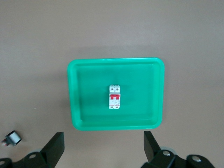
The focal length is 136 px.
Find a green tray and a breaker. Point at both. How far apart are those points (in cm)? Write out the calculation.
Green tray: pixel (75, 119), depth ≈ 50.5 cm
Breaker: pixel (115, 97), depth ≈ 43.8 cm
Difference in the image plane ≈ 17.0 cm
Depth difference = 50.5 − 43.8 = 6.7 cm
Total distance = √(difference in the image plane² + depth difference²) = √(17.0² + 6.7²) = 18.3 cm
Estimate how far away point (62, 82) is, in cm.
49.4
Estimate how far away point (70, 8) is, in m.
0.443
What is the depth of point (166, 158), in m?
0.098
